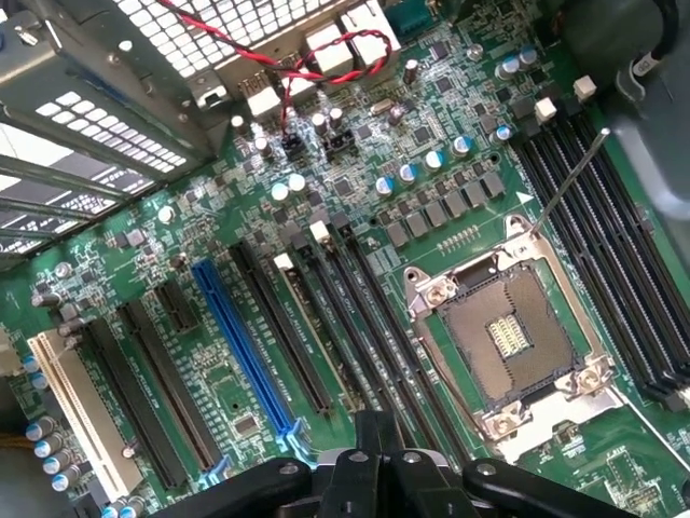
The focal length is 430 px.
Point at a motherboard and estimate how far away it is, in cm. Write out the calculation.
Pixel: (350, 264)
Edge pixels: (32, 258), (677, 258)
Apparent span = 677 - 32 = 645 px
True span ~ 32.0 cm
Depth = focal length * true span / apparent span = 430 * 32.0 / 645 = 21.3 cm
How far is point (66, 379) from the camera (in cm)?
19.5
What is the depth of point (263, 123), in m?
0.21
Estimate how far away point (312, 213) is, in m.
0.21
